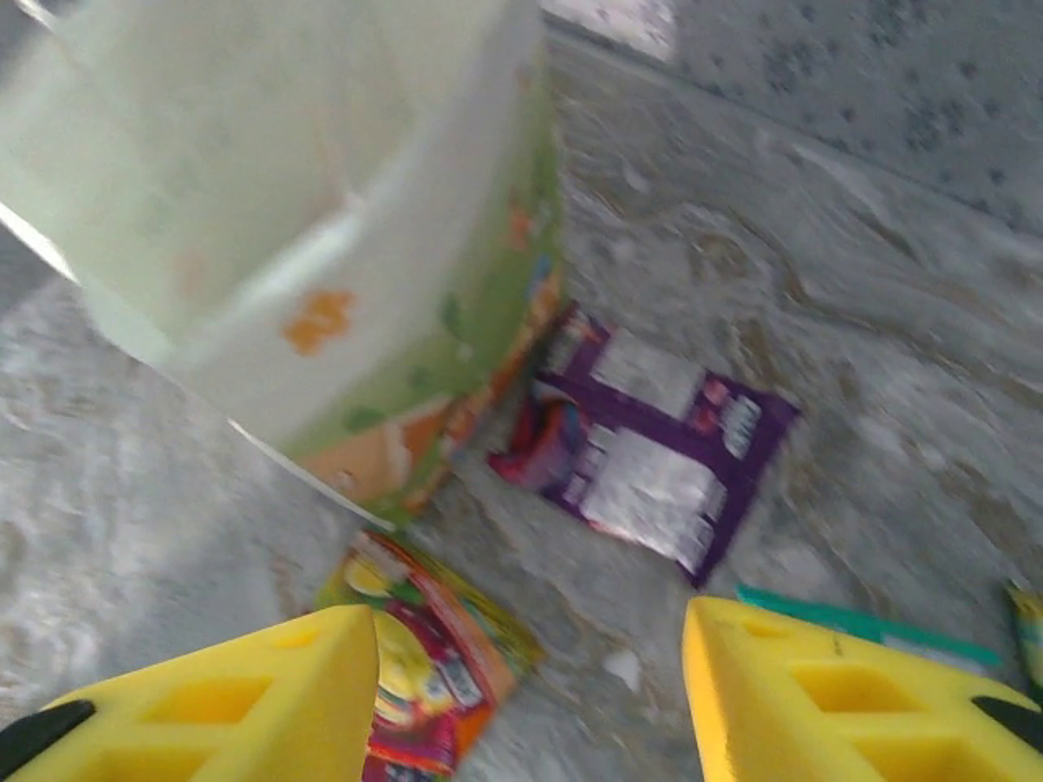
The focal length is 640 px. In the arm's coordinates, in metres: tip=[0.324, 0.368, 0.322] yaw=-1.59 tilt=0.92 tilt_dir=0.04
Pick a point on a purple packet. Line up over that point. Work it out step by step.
Purple packet: pixel (652, 463)
Where the gripper would land: (570, 698)
Error right in the image ≈ 0.056 m
Error up in the image ≈ 0.125 m
Image right, in the arm's axes = (cos(yaw), sin(yaw)) = (cos(-1.59), sin(-1.59)) = (-0.019, -1.000)
Image up, in the arm's axes = (-sin(yaw), cos(yaw)) = (1.000, -0.019)
Move = error right * image right + error up * image up = 0.056 * (-0.019, -1.000) + 0.125 * (1.000, -0.019) = (0.124, -0.058) m
Target = tip + move = (0.324, 0.368) + (0.124, -0.058) = (0.448, 0.310) m
Length of the move = sqrt(0.124^2 + (-0.058)^2) = 0.137 m
Already lined up (within 0.02 m)? 0.137 >= 0.02, so no
